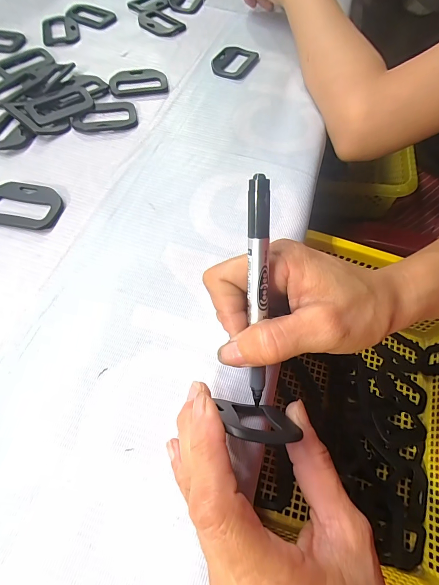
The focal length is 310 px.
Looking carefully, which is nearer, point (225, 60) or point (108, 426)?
point (108, 426)

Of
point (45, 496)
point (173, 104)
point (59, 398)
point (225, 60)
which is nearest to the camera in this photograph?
point (45, 496)

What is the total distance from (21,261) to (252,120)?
0.823ft

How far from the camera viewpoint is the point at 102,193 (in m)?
0.265

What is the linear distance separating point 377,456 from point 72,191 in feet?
1.312

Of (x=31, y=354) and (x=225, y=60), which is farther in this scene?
(x=225, y=60)

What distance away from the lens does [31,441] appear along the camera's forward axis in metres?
0.176

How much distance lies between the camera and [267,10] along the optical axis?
0.430m

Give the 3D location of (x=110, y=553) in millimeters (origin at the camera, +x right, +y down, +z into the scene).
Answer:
(-54, 129, 155)

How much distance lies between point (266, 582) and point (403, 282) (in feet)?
0.505

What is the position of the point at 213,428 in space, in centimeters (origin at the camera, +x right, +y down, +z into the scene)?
(-0.2, 5.5, 12.7)

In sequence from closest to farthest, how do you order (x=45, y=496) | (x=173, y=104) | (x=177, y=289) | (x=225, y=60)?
1. (x=45, y=496)
2. (x=177, y=289)
3. (x=173, y=104)
4. (x=225, y=60)

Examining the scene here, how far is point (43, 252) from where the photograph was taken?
0.772 feet

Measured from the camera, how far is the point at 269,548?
108 mm

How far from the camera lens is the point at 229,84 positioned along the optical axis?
349mm

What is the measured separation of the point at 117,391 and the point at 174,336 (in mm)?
49

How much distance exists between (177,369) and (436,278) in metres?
0.163

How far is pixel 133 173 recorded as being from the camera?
279mm

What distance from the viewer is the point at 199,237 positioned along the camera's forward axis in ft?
0.813

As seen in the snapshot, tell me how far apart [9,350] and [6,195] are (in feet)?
0.442

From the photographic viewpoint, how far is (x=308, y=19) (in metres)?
0.318

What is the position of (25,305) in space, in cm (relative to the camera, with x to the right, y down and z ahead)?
(-13.3, 0.9, 21.5)

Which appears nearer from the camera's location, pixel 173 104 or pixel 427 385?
pixel 173 104
